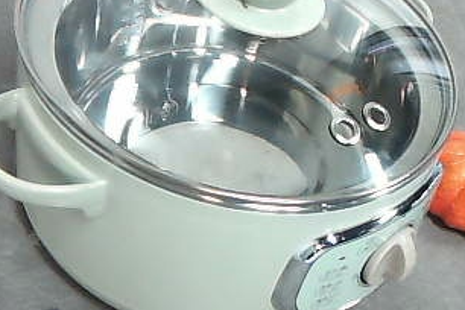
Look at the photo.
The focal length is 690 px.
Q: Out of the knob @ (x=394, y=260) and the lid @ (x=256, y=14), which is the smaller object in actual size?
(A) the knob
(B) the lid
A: A
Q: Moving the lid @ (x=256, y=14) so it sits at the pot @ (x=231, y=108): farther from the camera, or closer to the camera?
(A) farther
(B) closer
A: A
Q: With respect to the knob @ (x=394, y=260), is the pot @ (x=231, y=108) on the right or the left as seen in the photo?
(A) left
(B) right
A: A
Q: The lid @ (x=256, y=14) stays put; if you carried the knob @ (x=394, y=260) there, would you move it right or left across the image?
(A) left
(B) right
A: A
